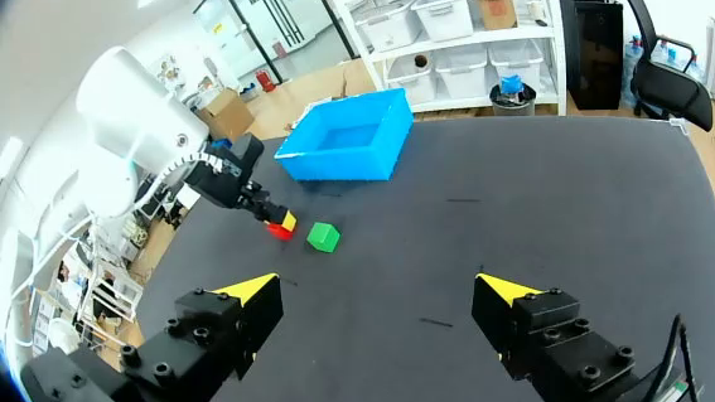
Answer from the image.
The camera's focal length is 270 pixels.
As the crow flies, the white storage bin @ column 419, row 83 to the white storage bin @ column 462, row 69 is 281 mm.
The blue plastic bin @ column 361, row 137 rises 71 mm from the table.
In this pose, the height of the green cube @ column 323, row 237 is 26 mm.
